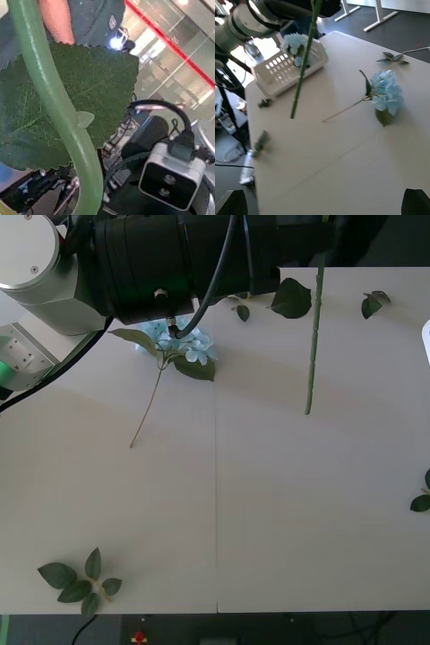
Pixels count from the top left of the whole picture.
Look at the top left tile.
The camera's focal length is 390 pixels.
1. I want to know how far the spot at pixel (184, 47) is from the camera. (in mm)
The spot at pixel (184, 47) sits about 4543 mm away.
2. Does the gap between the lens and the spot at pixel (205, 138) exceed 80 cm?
nope
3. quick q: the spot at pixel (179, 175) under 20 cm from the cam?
nope
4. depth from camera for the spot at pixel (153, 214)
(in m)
Estimated at 0.343 m.
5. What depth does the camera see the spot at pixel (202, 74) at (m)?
Estimated at 4.589 m.
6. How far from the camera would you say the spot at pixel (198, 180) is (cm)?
The depth is 30.4 cm.
